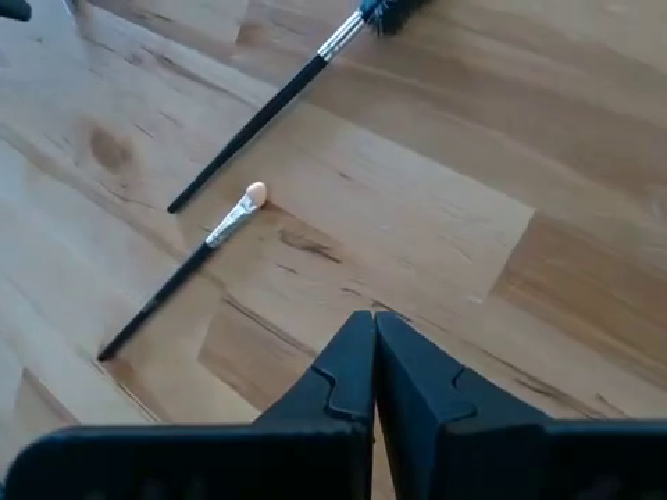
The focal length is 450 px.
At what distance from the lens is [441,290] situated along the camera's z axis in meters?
0.16

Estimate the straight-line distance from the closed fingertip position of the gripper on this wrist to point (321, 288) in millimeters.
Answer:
75

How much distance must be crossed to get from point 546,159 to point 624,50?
0.04 meters

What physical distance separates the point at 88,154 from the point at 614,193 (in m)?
0.25

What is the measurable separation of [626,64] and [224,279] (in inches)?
6.66

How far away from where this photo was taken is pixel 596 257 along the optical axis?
0.453ft

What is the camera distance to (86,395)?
257mm

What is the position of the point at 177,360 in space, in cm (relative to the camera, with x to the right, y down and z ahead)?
(-7.7, 5.5, 22.3)

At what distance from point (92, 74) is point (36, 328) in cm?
15.7

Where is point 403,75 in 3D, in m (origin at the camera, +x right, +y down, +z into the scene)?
(0.025, -0.063, 0.162)

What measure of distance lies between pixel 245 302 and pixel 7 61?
0.732 ft

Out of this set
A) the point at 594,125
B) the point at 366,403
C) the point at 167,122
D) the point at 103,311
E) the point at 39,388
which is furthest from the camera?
the point at 39,388

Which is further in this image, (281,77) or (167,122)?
(167,122)

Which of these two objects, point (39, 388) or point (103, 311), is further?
point (39, 388)

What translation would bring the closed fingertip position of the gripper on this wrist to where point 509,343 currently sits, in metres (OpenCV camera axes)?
(0.048, 0.013, 0.042)

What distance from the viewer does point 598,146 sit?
0.14 m

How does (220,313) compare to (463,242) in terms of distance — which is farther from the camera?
(220,313)

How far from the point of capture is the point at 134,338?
236mm

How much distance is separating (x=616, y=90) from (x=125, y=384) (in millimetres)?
254

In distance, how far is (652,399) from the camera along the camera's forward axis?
0.13 meters

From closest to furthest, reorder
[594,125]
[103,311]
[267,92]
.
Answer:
1. [594,125]
2. [267,92]
3. [103,311]

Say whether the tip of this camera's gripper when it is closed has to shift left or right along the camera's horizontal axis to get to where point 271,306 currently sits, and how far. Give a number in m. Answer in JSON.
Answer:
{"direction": "left", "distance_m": 0.038}

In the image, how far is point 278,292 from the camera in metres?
0.19

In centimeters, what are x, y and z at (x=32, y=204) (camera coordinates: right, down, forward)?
(-18.1, -2.7, 27.1)

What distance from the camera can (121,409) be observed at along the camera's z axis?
0.801 ft

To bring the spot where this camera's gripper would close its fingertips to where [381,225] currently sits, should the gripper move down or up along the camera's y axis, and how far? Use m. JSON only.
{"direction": "up", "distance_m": 0.028}

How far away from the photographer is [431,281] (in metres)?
0.16
